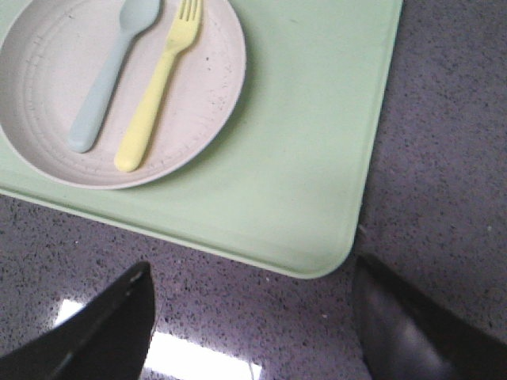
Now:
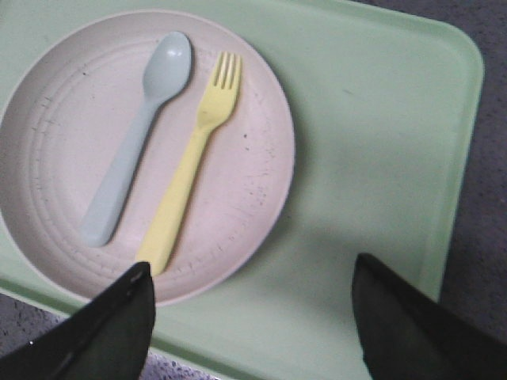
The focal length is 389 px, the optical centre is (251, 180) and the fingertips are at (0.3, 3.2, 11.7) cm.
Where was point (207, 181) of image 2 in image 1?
[176, 96]
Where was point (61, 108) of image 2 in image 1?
[50, 45]
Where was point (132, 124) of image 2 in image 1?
[110, 52]
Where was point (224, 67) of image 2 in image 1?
[188, 3]
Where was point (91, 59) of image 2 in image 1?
[76, 4]
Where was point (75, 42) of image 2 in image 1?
out of view
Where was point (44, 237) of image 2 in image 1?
[37, 146]
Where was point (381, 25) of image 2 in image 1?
out of view
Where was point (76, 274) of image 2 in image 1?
[65, 172]
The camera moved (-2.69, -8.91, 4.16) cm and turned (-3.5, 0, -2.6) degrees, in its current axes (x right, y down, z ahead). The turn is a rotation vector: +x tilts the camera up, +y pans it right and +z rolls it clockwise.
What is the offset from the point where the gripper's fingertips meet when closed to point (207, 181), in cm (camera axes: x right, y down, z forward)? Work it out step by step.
In image 1: (176, 96)
Lens distortion: small
Corrected for the turn = (176, 96) rotated by (3.5, 0, 2.6) degrees = (179, 67)
Parallax in y = 67 - 181 = -114 px
Pixels from centre = 67 - 180 = -113 px
Depth = (focal length · move down - pixels from centre · move ahead) / parallax = (389 · (-8.91) - (-113) · 4.16) / (-114) = (-3465.99 - (-470.08)) / (-114) = -2995.91 / (-114) = 26.3 cm
Right of the camera = (x - centre x) · depth / focal length = (207 - 251) · 26.3 / 389 = -3.0 cm
Down from the camera = (y - centre y) · depth / focal length = (181 - 180) · 26.3 / 389 = 0.1 cm
From the fingertips = (right, down, depth) - fingertips = (-3.0, 0.1, 26.3) - (0.3, 3.2, 11.7) = (-3.3, -3.1, 14.6) cm
Between the fingers? no
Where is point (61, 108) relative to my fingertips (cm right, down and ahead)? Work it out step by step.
In image 1: (50, 45)
Lens distortion: small
Corrected for the turn = (50, 45) rotated by (3.5, 0, 2.6) degrees = (52, 8)
Parallax in y = 8 - 108 = -100 px
Pixels from centre = 8 - 180 = -172 px
Depth = (focal length · move down - pixels from centre · move ahead) / parallax = (389 · (-8.91) - (-172) · 4.16) / (-100) = (-3465.99 - (-715.52)) / (-100) = -2750.47 / (-100) = 27.5 cm
Right of the camera = (x - centre x) · depth / focal length = (61 - 251) · 27.5 / 389 = -13.4 cm
Down from the camera = (y - centre y) · depth / focal length = (108 - 180) · 27.5 / 389 = -5.1 cm
From the fingertips = (right, down, depth) - fingertips = (-13.4, -5.1, 27.5) - (0.3, 3.2, 11.7) = (-13.7, -8.3, 15.8) cm
Between the fingers? no
